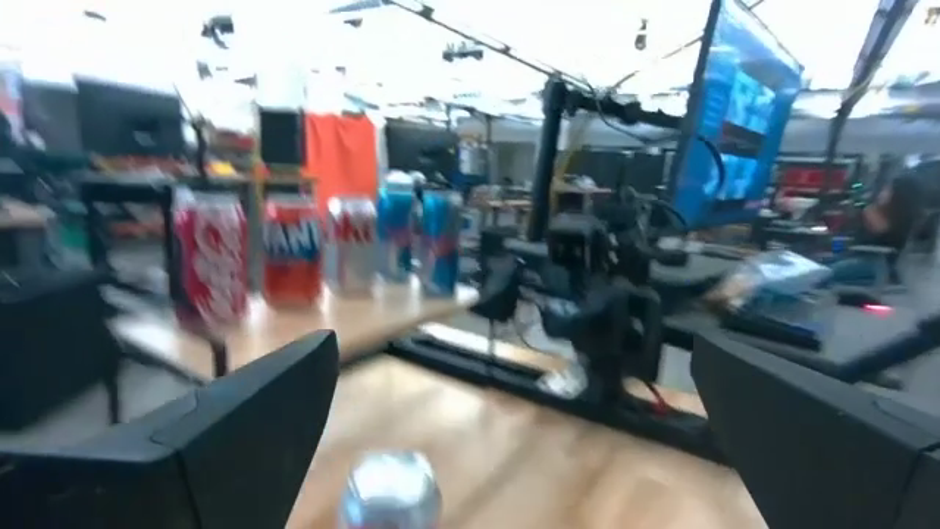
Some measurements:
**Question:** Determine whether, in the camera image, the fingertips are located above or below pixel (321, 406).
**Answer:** Above

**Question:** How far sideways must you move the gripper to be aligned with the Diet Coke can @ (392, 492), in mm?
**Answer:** 59 millimeters left

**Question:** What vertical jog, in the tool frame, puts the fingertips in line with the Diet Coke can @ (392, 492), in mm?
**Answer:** 165 millimeters down

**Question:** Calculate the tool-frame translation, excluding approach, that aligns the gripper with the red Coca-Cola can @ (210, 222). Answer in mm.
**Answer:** 254 millimeters left; 52 millimeters down

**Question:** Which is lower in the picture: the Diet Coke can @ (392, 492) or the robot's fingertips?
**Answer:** The Diet Coke can @ (392, 492)

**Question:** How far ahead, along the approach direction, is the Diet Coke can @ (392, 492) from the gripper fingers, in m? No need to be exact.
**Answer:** Roughly 0.12 meters

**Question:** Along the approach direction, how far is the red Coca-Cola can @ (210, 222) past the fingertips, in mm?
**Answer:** Roughly 327 millimeters

